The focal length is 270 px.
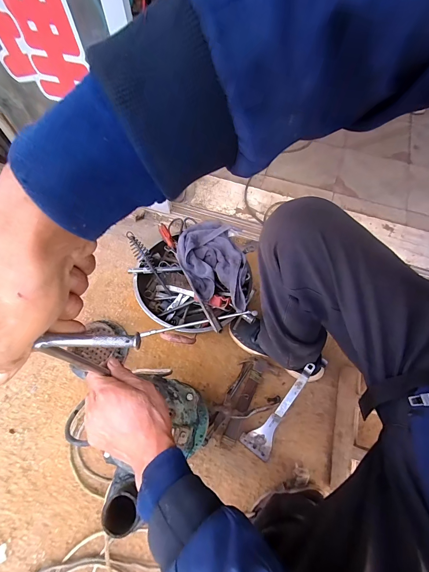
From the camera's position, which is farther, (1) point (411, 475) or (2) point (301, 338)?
(2) point (301, 338)

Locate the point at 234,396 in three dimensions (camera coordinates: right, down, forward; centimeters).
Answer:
(5.8, 31.4, 77.9)

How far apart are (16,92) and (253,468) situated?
1.51m

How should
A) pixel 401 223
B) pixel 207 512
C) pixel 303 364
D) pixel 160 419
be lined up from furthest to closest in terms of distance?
pixel 401 223 > pixel 303 364 > pixel 160 419 > pixel 207 512

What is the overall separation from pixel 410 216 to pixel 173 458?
1421 millimetres

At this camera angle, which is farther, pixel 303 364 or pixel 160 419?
pixel 303 364

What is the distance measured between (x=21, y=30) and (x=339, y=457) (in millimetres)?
1399

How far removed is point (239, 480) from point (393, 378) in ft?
1.69

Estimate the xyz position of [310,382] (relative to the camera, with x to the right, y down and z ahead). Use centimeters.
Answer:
(28.3, 28.6, 80.6)

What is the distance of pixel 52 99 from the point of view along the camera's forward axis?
903 mm

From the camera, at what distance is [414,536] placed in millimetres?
312

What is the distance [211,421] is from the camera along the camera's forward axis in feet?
2.41

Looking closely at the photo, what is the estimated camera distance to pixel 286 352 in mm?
679

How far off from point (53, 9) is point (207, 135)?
0.89 m

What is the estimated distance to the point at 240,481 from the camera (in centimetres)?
70.7

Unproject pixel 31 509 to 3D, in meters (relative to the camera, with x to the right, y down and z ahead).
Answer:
(-0.459, 0.560, 0.686)

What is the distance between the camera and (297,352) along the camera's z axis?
0.68 meters

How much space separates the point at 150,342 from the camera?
857 millimetres

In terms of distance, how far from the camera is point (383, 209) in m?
1.31

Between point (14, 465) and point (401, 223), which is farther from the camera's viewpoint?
point (401, 223)

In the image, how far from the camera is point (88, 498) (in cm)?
69.0

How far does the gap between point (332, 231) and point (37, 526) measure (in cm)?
94.3

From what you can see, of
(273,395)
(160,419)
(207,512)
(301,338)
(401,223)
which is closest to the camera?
(207,512)
